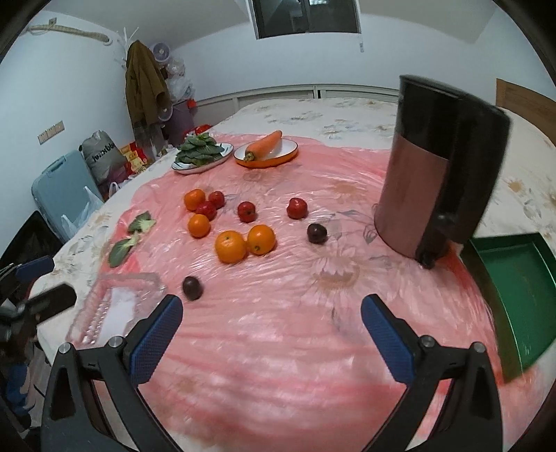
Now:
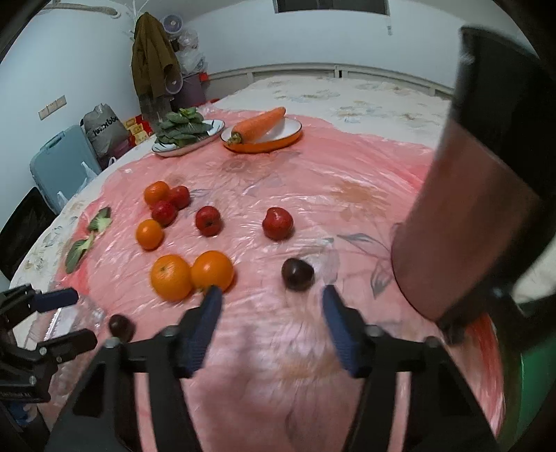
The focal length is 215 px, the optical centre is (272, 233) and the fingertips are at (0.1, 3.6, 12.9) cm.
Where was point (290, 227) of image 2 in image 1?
[306, 209]
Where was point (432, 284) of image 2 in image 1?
[402, 229]
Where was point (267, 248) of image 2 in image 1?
[293, 223]
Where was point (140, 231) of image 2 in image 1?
[192, 223]
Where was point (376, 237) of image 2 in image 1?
[362, 212]
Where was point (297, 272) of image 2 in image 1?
[317, 230]
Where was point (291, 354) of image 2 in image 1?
[324, 275]
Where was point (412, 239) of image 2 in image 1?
[385, 208]
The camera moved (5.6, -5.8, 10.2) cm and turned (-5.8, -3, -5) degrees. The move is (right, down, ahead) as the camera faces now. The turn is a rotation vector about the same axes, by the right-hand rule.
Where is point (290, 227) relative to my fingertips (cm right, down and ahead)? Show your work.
Match in image 1: (306, 209)
Lens distortion: small
Without the rotation = (306, 209) rotated by (5.8, 3, 5) degrees = (321, 190)
Shift in y = 190 − 227 = -37 px
Pixels from centre = 190 − 233 = -43 px
Depth = (focal length × move down − pixels from centre × move ahead) ÷ shift = (215 × (-5.8) − (-43) × 10.2) ÷ (-37) = (-1247 − (-438.6)) ÷ (-37) = -808.4 ÷ (-37) = 21.8 cm
Right of the camera = (x − centre x) × depth ÷ focal length = (290 − 272) × 21.8 ÷ 215 = 1.8 cm
Down from the camera = (y − centre y) × depth ÷ focal length = (227 − 233) × 21.8 ÷ 215 = -0.6 cm
From the fingertips = (right, down, depth) − fingertips = (1.8, -0.6, 21.8) − (0.1, 3.6, 12.9) = (1.7, -4.2, 8.9) cm
Is that point where the fingertips would close? no
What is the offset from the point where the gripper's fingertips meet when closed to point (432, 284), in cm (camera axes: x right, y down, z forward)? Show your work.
Match in image 1: (402, 229)
Lens distortion: too large to triangulate
Estimated depth ≈ 13.8 cm
Right of the camera ≈ 13.4 cm
Down from the camera ≈ 4.3 cm
From the fingertips = (right, down, depth) − fingertips = (13.4, 4.3, 13.8) − (0.1, 3.6, 12.9) = (13.3, 0.7, 0.9) cm
Is that point where the fingertips would close? no
